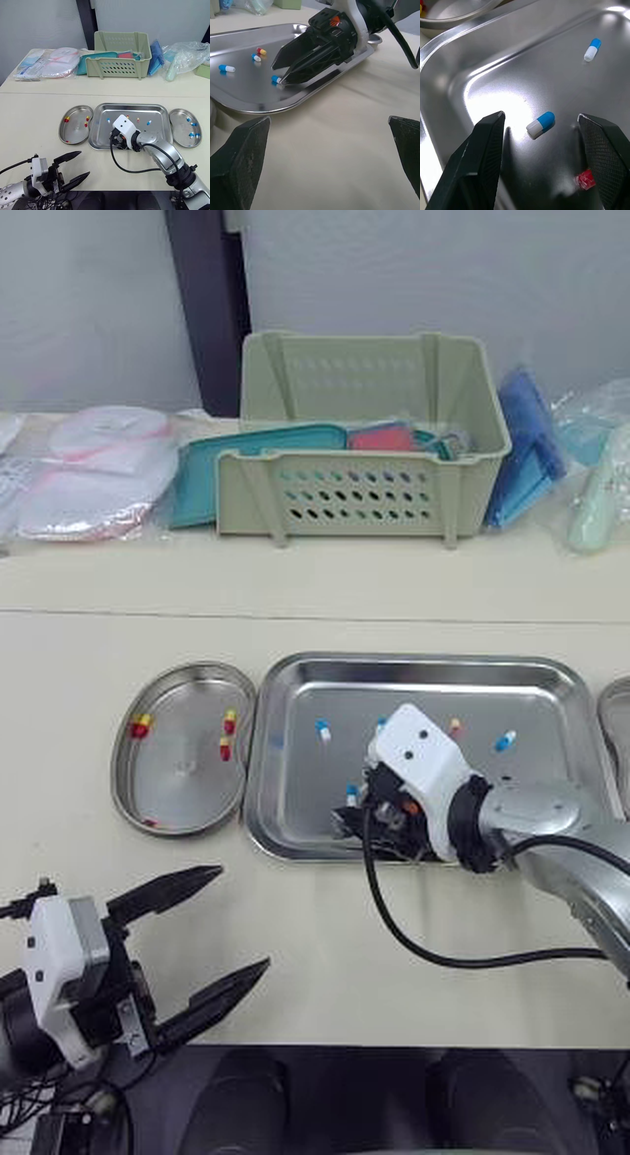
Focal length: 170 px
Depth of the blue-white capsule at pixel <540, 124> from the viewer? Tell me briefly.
Measured from the camera, the blue-white capsule at pixel <540, 124> is 11 centimetres away.
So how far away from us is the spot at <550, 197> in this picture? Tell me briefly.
From the lens, the spot at <550, 197> is about 9 centimetres away.
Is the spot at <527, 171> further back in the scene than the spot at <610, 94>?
No.
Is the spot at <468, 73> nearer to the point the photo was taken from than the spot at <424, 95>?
No.
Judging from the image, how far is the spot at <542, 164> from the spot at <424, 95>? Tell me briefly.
Measured point to point, the spot at <542, 164> and the spot at <424, 95> are 8 centimetres apart.
